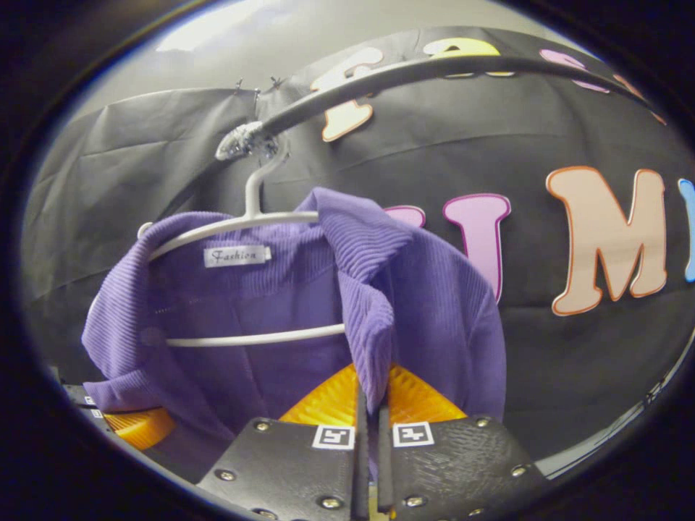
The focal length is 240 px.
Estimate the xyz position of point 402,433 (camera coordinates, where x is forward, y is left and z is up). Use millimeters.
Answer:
(57, -17, -67)

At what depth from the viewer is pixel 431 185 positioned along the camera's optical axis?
39.9 cm

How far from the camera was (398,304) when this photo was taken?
0.529 ft

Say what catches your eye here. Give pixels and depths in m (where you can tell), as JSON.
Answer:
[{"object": "purple shirt", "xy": [208, 318], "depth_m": 0.159}, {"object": "small white woven label", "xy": [237, 255], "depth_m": 0.168}, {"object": "white plastic hanger", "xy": [252, 218]}]

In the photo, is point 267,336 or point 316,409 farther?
point 267,336

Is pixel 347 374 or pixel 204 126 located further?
pixel 204 126

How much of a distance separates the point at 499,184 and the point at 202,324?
1.531ft

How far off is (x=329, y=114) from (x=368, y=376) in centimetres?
67.0

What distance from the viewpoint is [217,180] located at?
1.867 feet

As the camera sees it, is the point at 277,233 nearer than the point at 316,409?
No

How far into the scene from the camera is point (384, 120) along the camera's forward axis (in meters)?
0.435

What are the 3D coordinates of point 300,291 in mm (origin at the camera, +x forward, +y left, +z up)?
(180, 37, -27)

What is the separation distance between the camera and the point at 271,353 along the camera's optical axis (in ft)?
0.550

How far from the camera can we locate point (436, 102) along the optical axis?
0.360 meters

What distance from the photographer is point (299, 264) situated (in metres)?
0.180

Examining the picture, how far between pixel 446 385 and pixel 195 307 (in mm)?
215

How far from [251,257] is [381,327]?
12.6 centimetres

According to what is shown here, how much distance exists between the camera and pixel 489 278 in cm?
36.2
